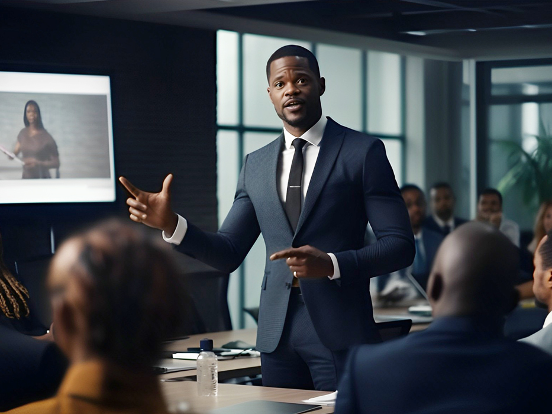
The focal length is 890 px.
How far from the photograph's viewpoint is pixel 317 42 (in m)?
8.10

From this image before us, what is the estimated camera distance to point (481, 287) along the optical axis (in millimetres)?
1599

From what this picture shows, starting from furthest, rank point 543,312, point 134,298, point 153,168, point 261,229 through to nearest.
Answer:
point 153,168 > point 543,312 > point 261,229 > point 134,298

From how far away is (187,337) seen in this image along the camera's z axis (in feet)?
14.9

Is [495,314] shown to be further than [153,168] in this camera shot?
No

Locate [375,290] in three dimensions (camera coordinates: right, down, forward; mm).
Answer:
(748, 626, 6655)

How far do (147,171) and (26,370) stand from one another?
209 inches

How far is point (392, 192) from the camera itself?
2730 millimetres

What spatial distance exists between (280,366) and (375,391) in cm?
116

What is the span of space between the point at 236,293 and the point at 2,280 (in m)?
4.83

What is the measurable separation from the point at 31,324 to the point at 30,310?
7 centimetres

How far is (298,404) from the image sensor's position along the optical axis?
243 centimetres

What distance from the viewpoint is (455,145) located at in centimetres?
1215

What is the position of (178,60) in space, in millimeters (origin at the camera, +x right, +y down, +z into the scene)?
(-800, -1201, 7307)

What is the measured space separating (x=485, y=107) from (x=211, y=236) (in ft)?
31.4

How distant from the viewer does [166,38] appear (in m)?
7.22

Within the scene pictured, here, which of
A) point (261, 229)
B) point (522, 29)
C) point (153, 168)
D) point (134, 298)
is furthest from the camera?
point (522, 29)

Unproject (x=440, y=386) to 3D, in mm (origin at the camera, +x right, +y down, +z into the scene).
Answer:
(292, 319, 1580)

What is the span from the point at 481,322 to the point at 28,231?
5203 millimetres

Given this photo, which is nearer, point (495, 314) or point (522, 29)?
point (495, 314)

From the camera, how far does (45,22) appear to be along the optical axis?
633 cm

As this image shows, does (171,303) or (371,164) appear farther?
(371,164)

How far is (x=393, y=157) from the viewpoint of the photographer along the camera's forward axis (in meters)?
12.0
